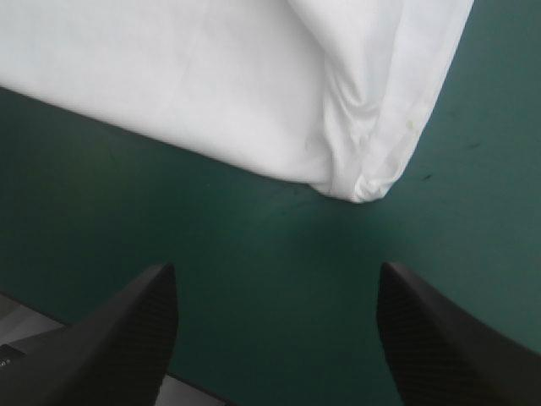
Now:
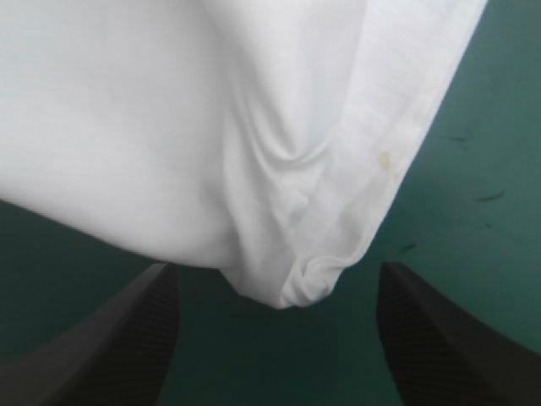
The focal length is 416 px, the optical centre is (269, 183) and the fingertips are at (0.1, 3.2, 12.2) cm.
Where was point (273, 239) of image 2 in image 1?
[351, 152]
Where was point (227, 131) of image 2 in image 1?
[326, 100]
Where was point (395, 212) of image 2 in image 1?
[416, 158]
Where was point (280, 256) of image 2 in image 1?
[354, 163]
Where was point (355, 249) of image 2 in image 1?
[395, 174]
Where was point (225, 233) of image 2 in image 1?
[324, 159]
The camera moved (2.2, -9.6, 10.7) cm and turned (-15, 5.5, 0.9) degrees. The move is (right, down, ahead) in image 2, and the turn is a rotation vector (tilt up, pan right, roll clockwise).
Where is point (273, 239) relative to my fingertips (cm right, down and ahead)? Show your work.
Same point in image 1: (351, 152)
Lens distortion: small
Corrected for the turn = (351, 152) rotated by (15, -5.5, -0.9) degrees = (312, 38)
Parallax in y = 38 − 239 = -201 px
Pixels from centre = 38 − 183 = -145 px
Depth = (focal length × move down − pixels from centre × move ahead) ÷ parallax = (416 × (-9.6) − (-145) × 10.7) ÷ (-201) = (-3993.6 − (-1551.5)) ÷ (-201) = -2442.1 ÷ (-201) = 12.1 cm
Right of the camera = (x − centre x) × depth ÷ focal length = (273 − 269) × 12.1 ÷ 416 = 0.1 cm
Down from the camera = (y − centre y) × depth ÷ focal length = (239 − 183) × 12.1 ÷ 416 = 1.6 cm
From the fingertips = (right, down, depth) − fingertips = (0.1, 1.6, 12.1) − (0.1, 3.2, 12.2) = (0.0, -1.6, -0.1) cm
Between the fingers? maybe
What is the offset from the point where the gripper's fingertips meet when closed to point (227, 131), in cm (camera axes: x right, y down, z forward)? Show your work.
Same point in image 1: (326, 100)
Lens distortion: small
Corrected for the turn = (326, 100) rotated by (15, -5.5, -0.9) degrees = (287, -22)
Parallax in y = -22 − 131 = -153 px
Pixels from centre = -22 − 183 = -205 px
Depth = (focal length × move down − pixels from centre × move ahead) ÷ parallax = (416 × (-9.6) − (-205) × 10.7) ÷ (-153) = (-3993.6 − (-2193.5)) ÷ (-153) = -1800.1 ÷ (-153) = 11.8 cm
Right of the camera = (x − centre x) × depth ÷ focal length = (227 − 269) × 11.8 ÷ 416 = -1.2 cm
Down from the camera = (y − centre y) × depth ÷ focal length = (131 − 183) × 11.8 ÷ 416 = -1.5 cm
From the fingertips = (right, down, depth) − fingertips = (-1.2, -1.5, 11.8) − (0.1, 3.2, 12.2) = (-1.3, -4.7, -0.4) cm
Between the fingers? no
